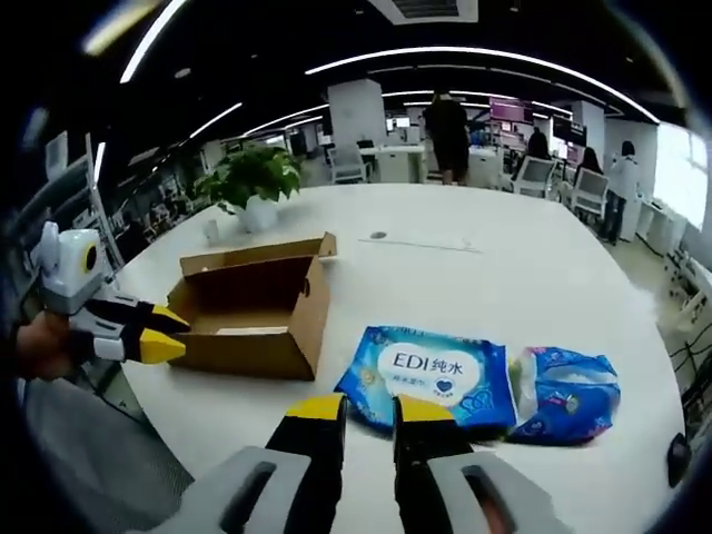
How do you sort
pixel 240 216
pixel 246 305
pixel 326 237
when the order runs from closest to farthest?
1. pixel 326 237
2. pixel 246 305
3. pixel 240 216

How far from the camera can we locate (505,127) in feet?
7.369

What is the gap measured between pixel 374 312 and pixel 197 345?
0.261 m

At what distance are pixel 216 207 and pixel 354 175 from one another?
2159mm

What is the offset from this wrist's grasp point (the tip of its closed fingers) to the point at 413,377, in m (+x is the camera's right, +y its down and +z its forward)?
(0.037, 0.039, 0.096)

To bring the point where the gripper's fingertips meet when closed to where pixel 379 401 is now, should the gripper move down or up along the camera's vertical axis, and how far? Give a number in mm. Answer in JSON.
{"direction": "down", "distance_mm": 58}

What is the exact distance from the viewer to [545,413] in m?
0.150

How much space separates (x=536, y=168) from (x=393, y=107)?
4990 millimetres

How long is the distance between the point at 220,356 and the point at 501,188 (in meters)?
2.922

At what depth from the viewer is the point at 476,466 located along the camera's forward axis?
1.82 inches

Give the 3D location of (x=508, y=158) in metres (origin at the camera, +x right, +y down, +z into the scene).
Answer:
(2.013, -1.794, 2.526)

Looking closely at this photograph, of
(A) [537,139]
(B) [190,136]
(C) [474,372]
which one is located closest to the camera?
(C) [474,372]

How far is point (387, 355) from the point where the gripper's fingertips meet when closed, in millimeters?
127

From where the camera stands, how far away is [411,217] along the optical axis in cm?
65.5

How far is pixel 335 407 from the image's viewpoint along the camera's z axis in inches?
3.49

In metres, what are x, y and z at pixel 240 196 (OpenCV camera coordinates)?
(-0.360, -0.256, 0.574)

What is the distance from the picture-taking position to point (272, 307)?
392 millimetres

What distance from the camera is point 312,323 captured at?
28.6cm

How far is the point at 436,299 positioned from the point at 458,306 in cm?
3.8

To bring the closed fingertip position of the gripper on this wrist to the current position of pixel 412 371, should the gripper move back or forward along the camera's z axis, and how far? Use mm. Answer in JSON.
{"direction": "forward", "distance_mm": 103}

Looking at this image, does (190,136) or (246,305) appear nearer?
(246,305)

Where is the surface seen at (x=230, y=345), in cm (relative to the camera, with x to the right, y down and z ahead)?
(-15.7, 6.9, 23.4)

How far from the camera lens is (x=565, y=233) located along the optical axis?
50.9 cm

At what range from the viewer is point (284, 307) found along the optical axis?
0.388 metres

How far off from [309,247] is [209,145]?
6.601m

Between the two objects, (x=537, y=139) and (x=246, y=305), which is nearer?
(x=246, y=305)

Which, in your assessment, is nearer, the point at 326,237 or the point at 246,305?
the point at 326,237
